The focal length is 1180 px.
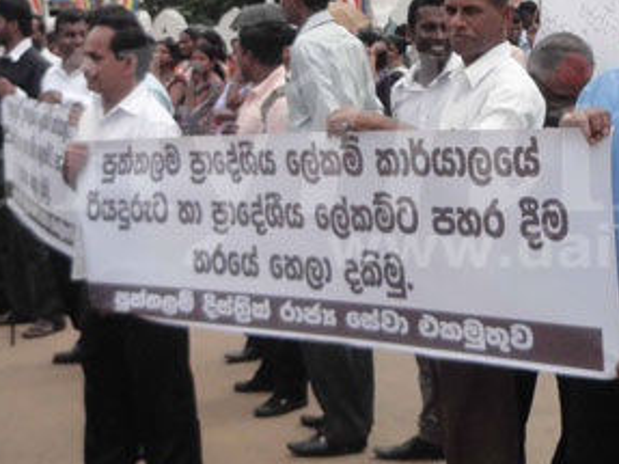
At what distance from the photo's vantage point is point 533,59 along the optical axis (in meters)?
3.88

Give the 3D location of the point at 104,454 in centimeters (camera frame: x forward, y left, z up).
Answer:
(441, 75, -81)

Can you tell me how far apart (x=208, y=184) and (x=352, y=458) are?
1563mm

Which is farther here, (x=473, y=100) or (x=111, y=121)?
(x=111, y=121)

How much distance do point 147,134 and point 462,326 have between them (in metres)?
1.50

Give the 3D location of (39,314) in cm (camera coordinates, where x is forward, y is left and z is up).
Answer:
(750, 168, -51)

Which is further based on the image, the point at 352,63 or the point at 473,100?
the point at 352,63

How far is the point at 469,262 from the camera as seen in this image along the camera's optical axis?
122 inches

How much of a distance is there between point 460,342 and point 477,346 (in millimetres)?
64

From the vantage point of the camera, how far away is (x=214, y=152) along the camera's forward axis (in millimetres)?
3836

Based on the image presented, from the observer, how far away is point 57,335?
24.1 feet

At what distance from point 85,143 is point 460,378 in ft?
5.53

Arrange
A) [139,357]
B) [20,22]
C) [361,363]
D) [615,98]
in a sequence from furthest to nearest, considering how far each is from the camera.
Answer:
[20,22]
[361,363]
[139,357]
[615,98]

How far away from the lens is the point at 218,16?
30.5 meters

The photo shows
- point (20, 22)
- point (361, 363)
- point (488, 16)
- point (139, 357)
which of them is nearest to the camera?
point (488, 16)

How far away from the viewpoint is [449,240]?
3.14 metres

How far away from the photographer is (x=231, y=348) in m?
6.91

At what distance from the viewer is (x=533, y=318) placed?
293 centimetres

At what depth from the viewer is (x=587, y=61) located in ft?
12.5

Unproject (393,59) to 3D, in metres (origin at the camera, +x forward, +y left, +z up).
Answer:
(9.03, -0.65, 1.32)

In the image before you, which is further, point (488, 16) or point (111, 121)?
point (111, 121)

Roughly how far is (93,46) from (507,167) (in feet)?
5.66

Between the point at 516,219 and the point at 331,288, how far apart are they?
2.44 ft
